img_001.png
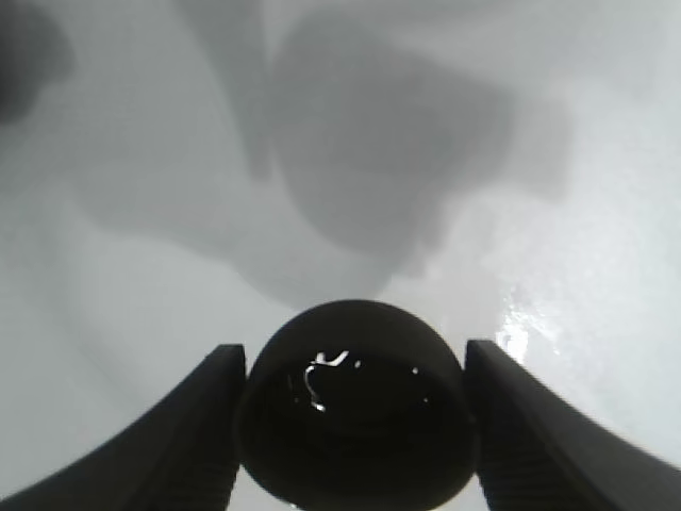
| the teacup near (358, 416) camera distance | 145mm |
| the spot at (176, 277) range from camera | 192mm |
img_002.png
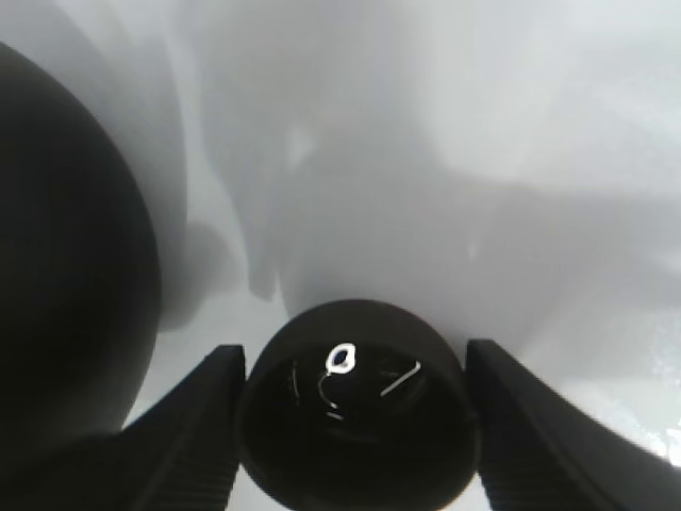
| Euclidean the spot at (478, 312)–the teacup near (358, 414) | 44mm |
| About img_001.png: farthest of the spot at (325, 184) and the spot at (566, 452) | the spot at (325, 184) |
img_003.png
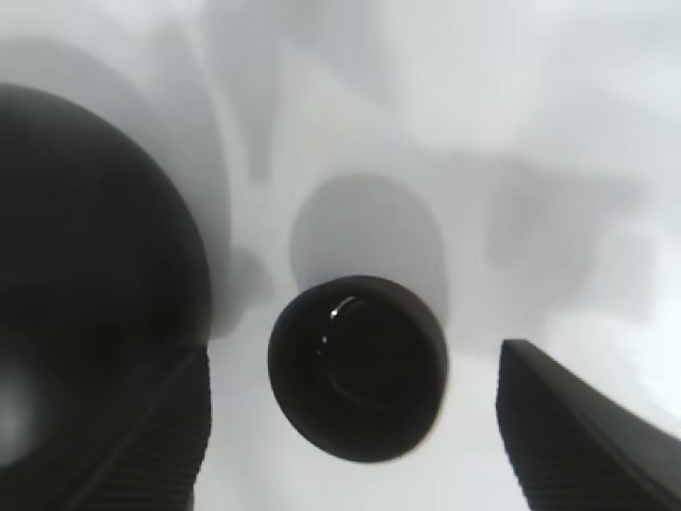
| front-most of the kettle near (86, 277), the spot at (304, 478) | the kettle near (86, 277) |
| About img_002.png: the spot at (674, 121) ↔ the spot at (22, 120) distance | 153mm |
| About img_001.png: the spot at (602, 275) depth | 169mm |
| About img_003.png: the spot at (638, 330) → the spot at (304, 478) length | 126mm |
